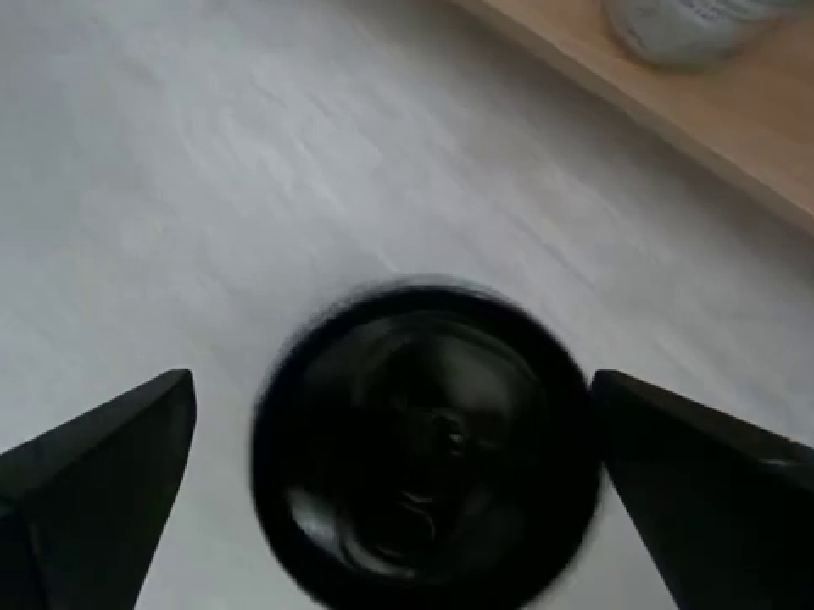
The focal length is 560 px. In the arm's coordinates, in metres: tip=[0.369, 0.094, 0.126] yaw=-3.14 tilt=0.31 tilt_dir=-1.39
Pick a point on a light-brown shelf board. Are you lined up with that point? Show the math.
Light-brown shelf board: at (779, 117)
Going straight down, the gripper lands at: (389, 332)
Gap right in the image ≈ 0.134 m
Gap up in the image ≈ 0.080 m
Image right, in the arm's axes = (cos(yaw), sin(yaw)) = (cos(-3.14), sin(-3.14)) = (-1.000, -0.002)
Image up, in the arm's axes = (-sin(yaw), cos(yaw)) = (0.002, -1.000)
Move = gap right * image right + gap up * image up = 0.134 * (-1.000, -0.002) + 0.080 * (0.002, -1.000) = (-0.134, -0.080) m
New position = tip + move = (0.369, 0.094) + (-0.134, -0.080) = (0.235, 0.014) m
Length of the move = sqrt((-0.134)^2 + (-0.080)^2) = 0.156 m
Lined up (within 0.02 m)? 0.156 >= 0.02, so no
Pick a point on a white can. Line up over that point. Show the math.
White can: at (680, 33)
Going straight down, the gripper lands at: (389, 332)
Gap right in the image ≈ 0.096 m
Gap up in the image ≈ 0.107 m
Image right, in the arm's axes = (cos(yaw), sin(yaw)) = (cos(-3.14), sin(-3.14)) = (-1.000, -0.002)
Image up, in the arm's axes = (-sin(yaw), cos(yaw)) = (0.002, -1.000)
Move = gap right * image right + gap up * image up = 0.096 * (-1.000, -0.002) + 0.107 * (0.002, -1.000) = (-0.096, -0.107) m
New position = tip + move = (0.369, 0.094) + (-0.096, -0.107) = (0.273, -0.013) m
Length of the move = sqrt((-0.096)^2 + (-0.107)^2) = 0.144 m
Lined up before moving (within 0.02 m)? 0.144 >= 0.02, so no
